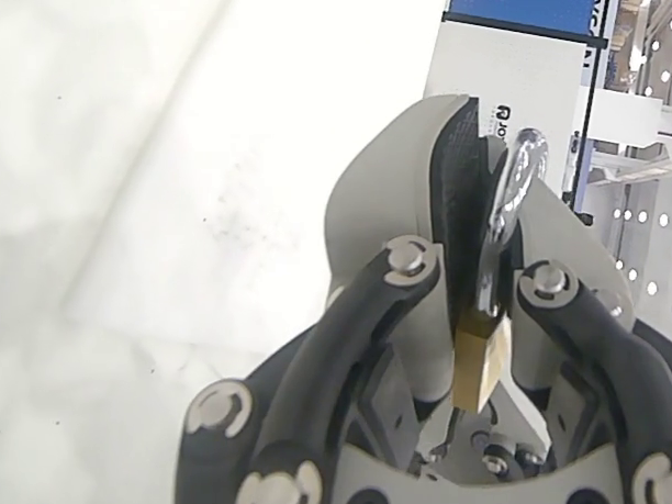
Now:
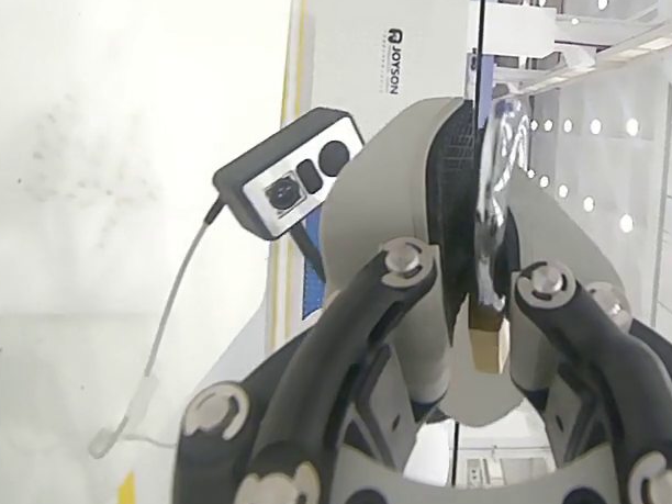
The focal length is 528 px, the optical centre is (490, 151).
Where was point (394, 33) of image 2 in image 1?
[503, 110]
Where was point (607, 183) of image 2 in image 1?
out of view
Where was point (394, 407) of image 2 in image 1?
on the gripper
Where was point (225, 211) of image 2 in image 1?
hidden
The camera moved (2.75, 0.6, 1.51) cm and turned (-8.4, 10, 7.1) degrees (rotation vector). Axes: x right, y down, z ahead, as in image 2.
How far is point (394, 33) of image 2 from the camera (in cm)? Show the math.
Same point in image 1: (503, 110)
Lens distortion: small
Without the rotation = (503, 110) rotated by (8.4, -10, -7.1) degrees = (399, 34)
Shift in x = 399 − 394 = 5 px, too small to triangulate
Depth ≈ 316.9 cm
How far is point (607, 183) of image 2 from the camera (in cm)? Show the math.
Same point in image 1: out of view, so can't triangulate
Depth ≈ 611.8 cm
